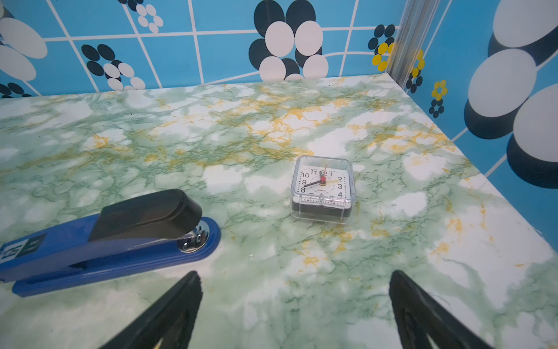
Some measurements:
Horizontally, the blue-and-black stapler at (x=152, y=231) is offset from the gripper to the left.
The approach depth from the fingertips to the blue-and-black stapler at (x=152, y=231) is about 43 millimetres.
